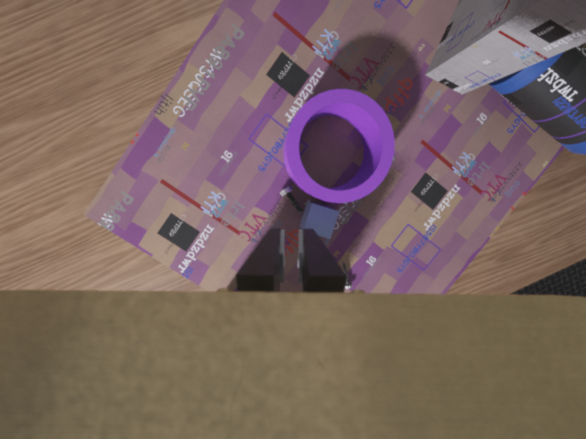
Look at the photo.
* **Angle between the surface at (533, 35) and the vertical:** 0°
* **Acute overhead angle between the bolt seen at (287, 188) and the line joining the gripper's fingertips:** 55°
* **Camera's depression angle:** 79°
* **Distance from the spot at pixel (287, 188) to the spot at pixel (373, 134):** 9.7 cm
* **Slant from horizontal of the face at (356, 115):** 90°
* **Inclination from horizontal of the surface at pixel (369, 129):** 90°
